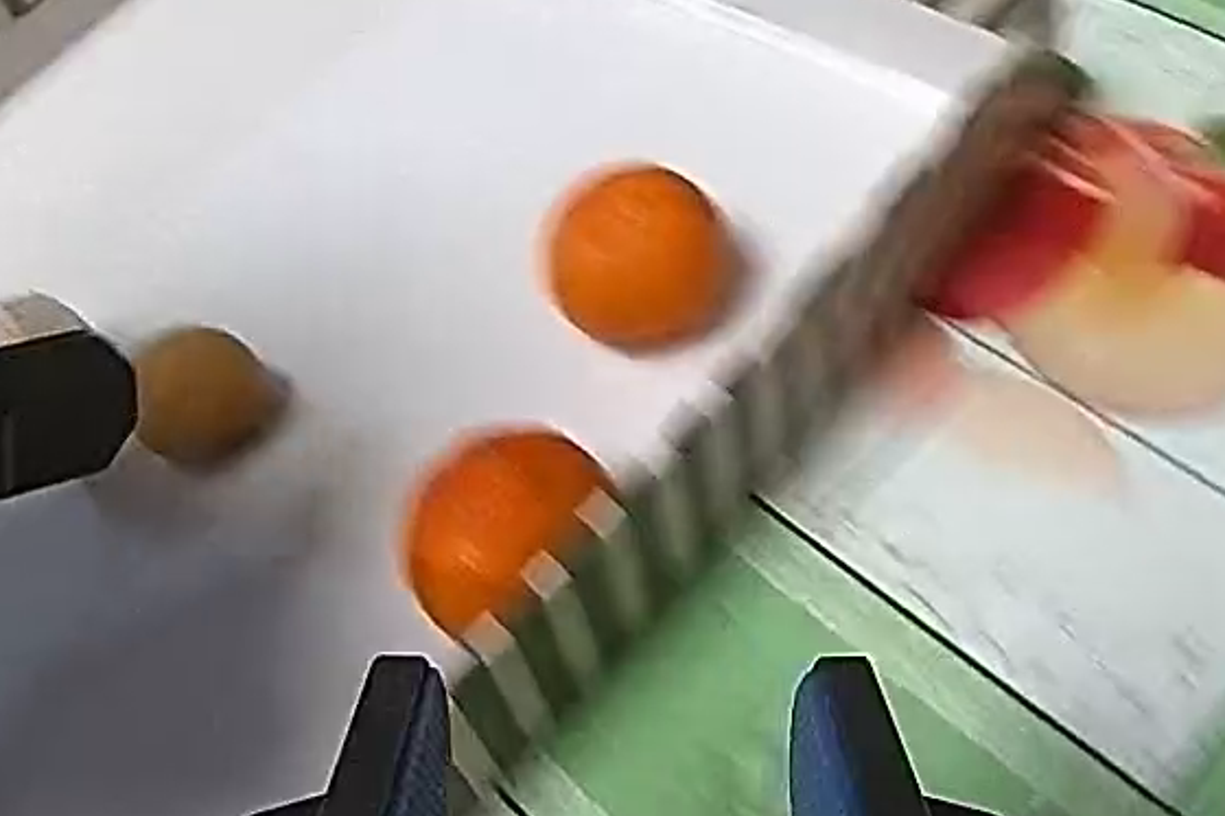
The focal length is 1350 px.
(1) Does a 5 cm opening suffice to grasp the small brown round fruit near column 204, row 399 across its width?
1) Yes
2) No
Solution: 1)
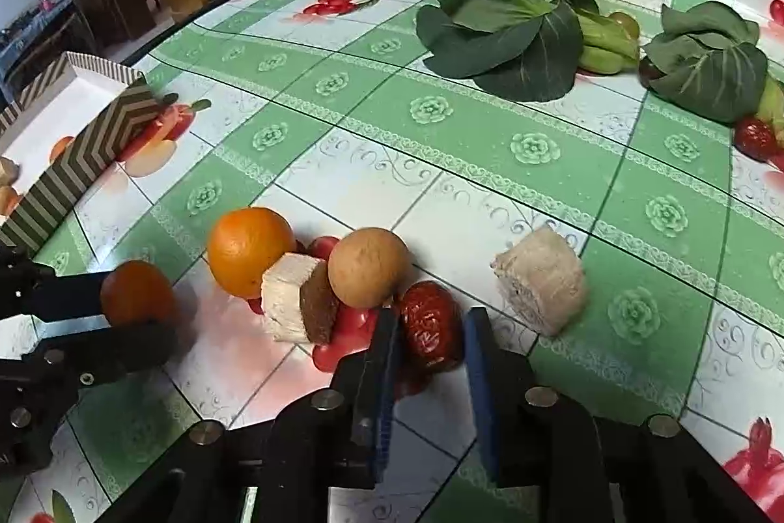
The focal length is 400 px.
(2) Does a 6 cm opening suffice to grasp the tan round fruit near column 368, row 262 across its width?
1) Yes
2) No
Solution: 1)
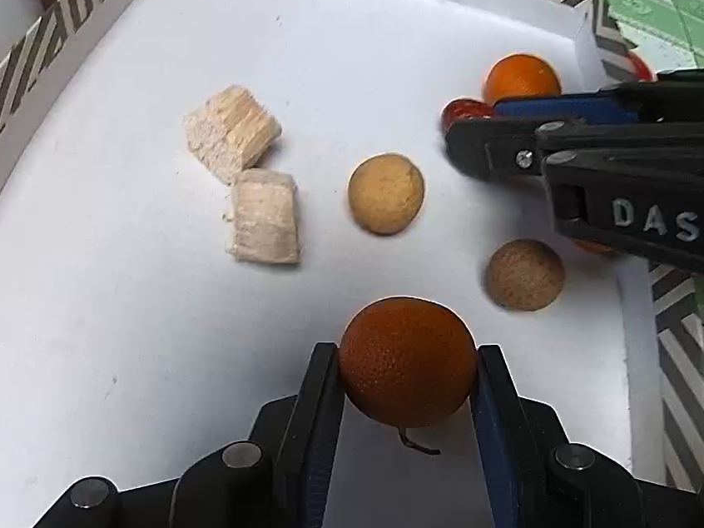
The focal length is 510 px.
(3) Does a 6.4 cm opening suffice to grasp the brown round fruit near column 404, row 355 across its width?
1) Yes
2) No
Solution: 1)
